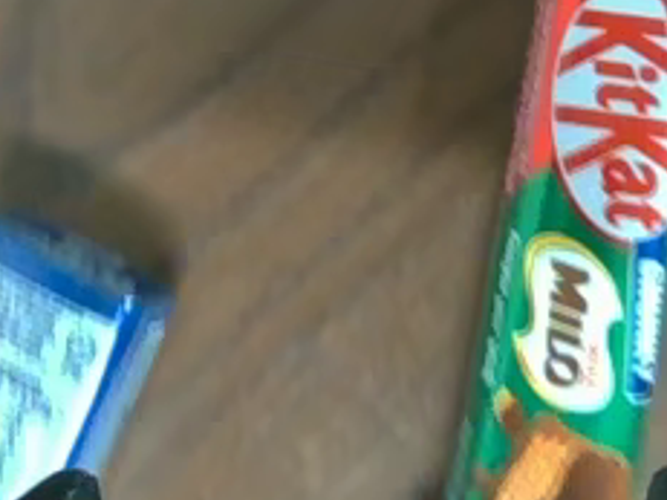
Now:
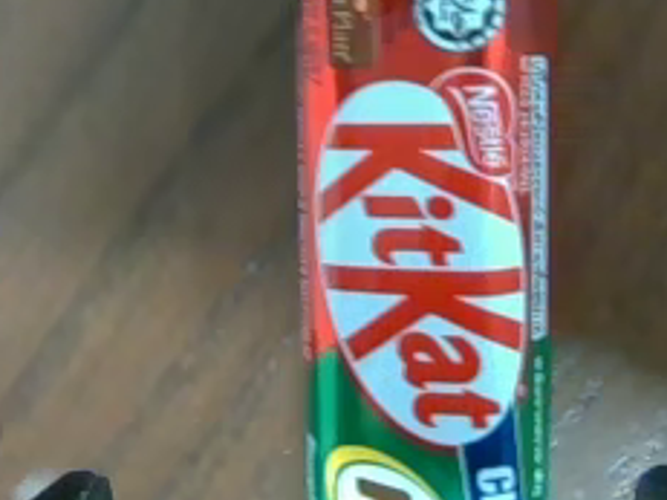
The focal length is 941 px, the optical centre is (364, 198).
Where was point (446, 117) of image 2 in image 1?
[662, 14]
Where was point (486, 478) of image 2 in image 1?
[646, 268]
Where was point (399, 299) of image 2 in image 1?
[608, 132]
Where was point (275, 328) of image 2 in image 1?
[470, 171]
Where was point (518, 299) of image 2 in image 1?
out of view
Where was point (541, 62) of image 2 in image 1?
out of view
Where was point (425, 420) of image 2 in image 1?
[611, 219]
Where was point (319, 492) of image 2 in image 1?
[513, 270]
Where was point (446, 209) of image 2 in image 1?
[652, 76]
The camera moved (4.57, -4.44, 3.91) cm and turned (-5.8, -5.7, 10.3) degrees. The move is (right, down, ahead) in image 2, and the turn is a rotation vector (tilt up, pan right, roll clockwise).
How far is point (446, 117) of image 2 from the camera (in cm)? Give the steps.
In image 1: (662, 14)
Lens distortion: small
With the camera's turn undone = (662, 14) rotated by (5.8, 5.7, -10.3) degrees = (729, -159)
Disparity in x = 729 − 446 = 283 px
Pixels from centre = 729 − 364 = 365 px
Depth = (focal length × move right − pixels from centre × move ahead) ÷ disparity = (941 × 4.57 − 365 × 3.91) ÷ 283 = (4300.37 − 1427.15) ÷ 283 = 2873.22 ÷ 283 = 10.2 cm
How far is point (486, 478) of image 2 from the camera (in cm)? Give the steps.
In image 1: (646, 268)
Lens distortion: small
With the camera's turn undone = (646, 268) rotated by (5.8, 5.7, -10.3) degrees = (751, 112)
Disparity in y = 112 − 478 = -366 px
Pixels from centre = 112 − 198 = -86 px
Depth = (focal length × move down − pixels from centre × move ahead) ÷ disparity = (941 × (-4.44) − (-86) × 3.91) ÷ (-366) = (-4178.04 − (-336.26)) ÷ (-366) = -3841.78 ÷ (-366) = 10.5 cm
